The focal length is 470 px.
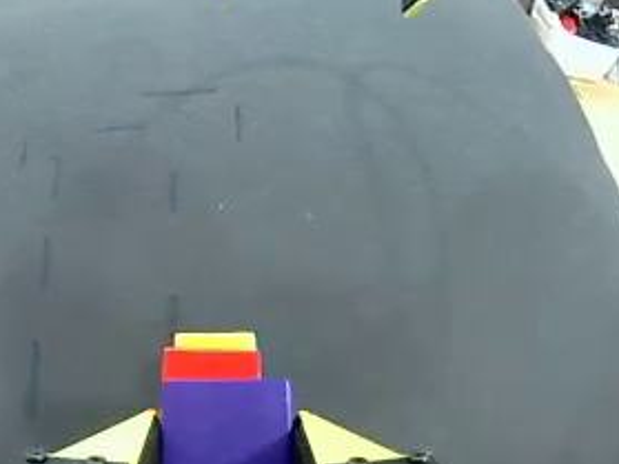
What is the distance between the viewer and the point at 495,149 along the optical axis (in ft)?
1.180

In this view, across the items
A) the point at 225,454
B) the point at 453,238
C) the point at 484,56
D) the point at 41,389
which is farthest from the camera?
the point at 484,56

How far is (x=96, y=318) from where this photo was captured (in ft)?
0.831

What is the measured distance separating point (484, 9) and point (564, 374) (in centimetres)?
38.9

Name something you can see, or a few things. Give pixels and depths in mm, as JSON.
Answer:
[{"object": "purple cube", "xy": [227, 442], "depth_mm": 91}]

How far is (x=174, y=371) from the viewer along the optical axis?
13.4cm

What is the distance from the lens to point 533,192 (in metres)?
0.346

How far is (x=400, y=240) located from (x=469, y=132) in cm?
12.6

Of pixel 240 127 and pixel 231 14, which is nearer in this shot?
pixel 240 127

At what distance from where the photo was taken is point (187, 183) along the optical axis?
305mm

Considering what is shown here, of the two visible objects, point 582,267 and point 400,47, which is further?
point 400,47

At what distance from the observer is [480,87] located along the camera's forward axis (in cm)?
39.4

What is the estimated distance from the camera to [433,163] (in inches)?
13.48

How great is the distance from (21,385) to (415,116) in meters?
0.342

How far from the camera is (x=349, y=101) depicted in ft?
1.182

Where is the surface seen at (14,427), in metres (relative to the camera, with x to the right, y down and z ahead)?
(-0.166, 0.115, 0.213)

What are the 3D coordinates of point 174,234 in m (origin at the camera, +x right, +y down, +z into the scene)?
(-0.085, 0.001, 0.286)

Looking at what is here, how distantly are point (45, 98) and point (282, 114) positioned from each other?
195 millimetres
